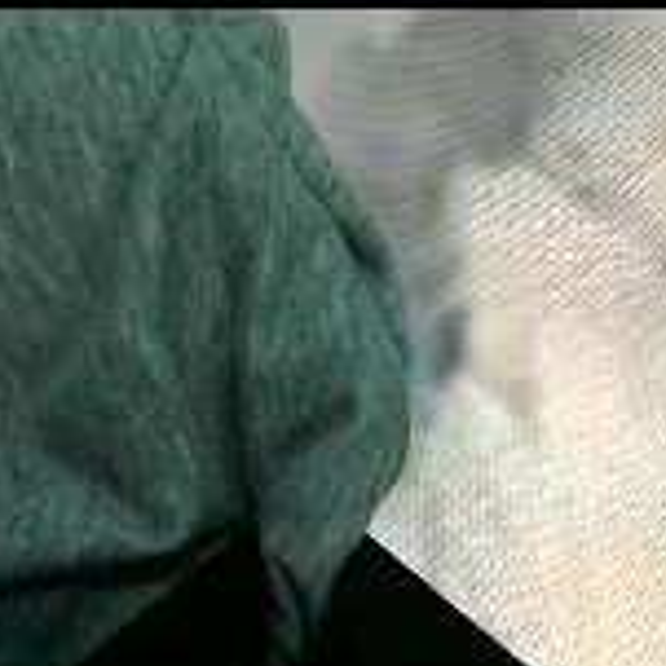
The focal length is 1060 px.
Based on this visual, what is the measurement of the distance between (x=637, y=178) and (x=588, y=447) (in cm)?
4.7

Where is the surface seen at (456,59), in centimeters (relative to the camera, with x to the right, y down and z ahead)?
(2.1, -4.6, 18.3)

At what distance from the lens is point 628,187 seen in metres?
0.180

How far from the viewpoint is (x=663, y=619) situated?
16.4cm

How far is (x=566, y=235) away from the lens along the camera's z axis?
178 mm

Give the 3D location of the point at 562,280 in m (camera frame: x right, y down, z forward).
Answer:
(0.038, -0.009, 0.177)

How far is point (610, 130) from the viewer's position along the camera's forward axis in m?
0.182

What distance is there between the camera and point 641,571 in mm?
166

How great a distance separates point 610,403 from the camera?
0.173 m

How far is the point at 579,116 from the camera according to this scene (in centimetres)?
18.2

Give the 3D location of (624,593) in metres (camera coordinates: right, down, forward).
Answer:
(0.045, 0.041, 0.165)

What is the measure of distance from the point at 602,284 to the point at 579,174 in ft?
0.062

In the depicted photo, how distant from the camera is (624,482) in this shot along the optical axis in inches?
6.66

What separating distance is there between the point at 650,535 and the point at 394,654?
6.7 centimetres

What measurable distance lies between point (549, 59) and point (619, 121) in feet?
0.052

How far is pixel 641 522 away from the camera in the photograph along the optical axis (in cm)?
16.8

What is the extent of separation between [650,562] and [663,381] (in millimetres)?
30
